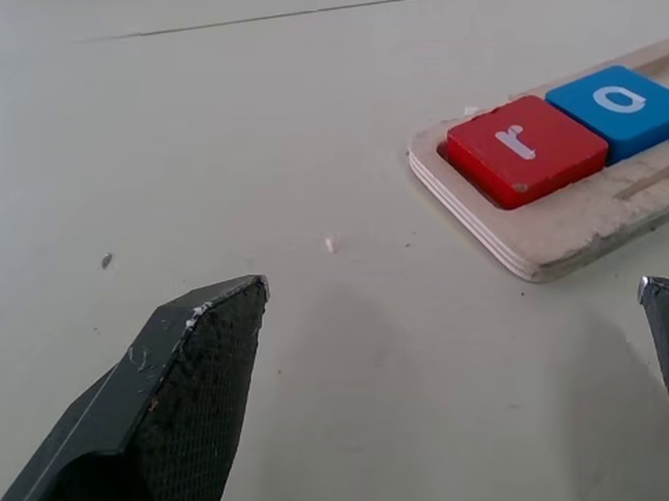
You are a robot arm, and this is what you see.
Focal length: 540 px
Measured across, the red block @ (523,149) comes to 3.3 centimeters.
